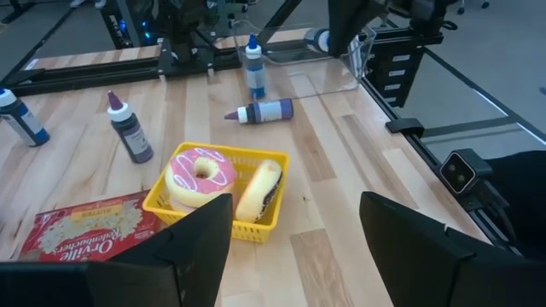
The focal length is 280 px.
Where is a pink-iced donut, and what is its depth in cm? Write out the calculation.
Pixel: (200, 174)
Opposite edges: (169, 189), (230, 161)
Size in the image = sqrt((230 - 169)^2 + (189 - 161)^2) = 67 px
True size ≈ 7.9 cm
Depth = focal length * true size / size in the image = 280 * 7.9 / 67 = 33.0 cm
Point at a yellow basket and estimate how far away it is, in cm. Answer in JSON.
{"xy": [245, 158], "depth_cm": 37.1}
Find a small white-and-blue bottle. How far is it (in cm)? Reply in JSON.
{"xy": [252, 51], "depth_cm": 48.6}
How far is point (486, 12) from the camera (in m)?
3.298
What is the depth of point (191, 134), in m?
0.489
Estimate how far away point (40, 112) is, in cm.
55.0
